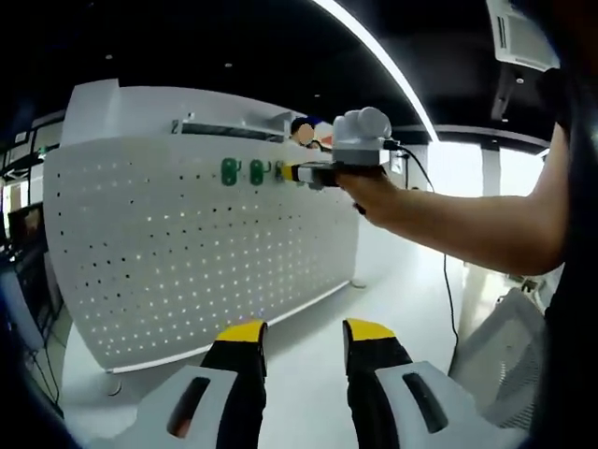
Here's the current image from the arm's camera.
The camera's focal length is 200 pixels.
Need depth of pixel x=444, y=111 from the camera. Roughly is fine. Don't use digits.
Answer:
Two hundred eighty-one centimetres.
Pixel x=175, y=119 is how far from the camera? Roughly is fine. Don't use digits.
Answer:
One hundred ninety-seven centimetres.
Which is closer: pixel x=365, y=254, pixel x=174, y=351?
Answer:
Pixel x=174, y=351.
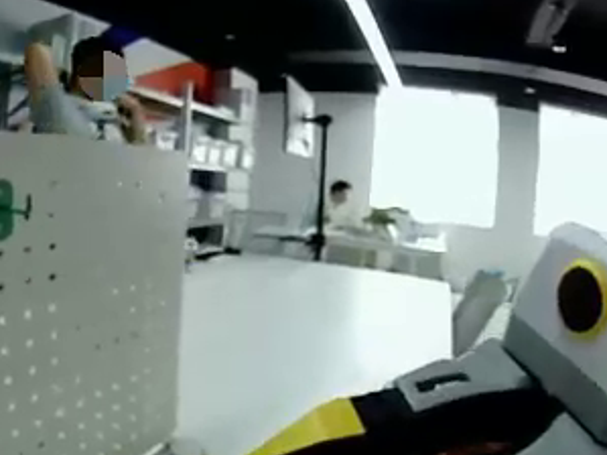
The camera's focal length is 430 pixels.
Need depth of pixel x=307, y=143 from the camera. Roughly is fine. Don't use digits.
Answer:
Two hundred thirty-one centimetres.
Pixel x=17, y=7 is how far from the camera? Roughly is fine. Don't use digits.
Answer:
Two hundred thirty-four centimetres.
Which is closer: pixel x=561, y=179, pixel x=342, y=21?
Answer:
Pixel x=342, y=21.
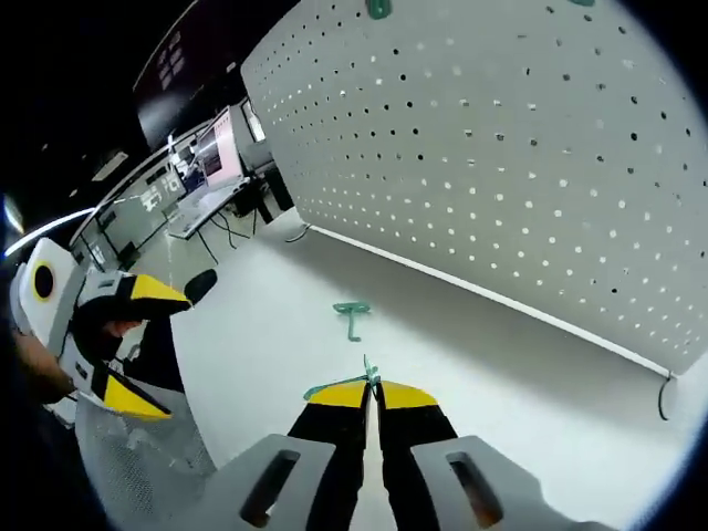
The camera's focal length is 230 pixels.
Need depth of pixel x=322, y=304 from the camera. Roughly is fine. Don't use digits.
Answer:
Thirty-one centimetres.
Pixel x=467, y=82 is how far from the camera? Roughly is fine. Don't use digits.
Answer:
Eleven centimetres.
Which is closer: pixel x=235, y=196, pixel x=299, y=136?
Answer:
Pixel x=299, y=136.
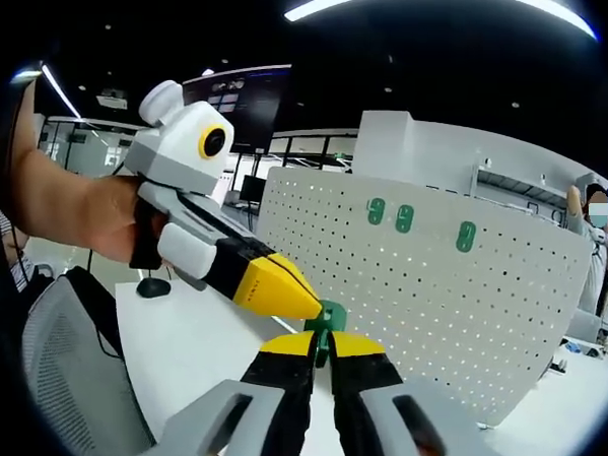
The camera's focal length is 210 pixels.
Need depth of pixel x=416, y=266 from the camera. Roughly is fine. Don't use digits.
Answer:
Twenty-nine centimetres.
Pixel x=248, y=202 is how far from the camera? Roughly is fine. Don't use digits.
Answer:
Two hundred ninety centimetres.
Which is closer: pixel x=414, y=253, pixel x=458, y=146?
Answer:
Pixel x=414, y=253.
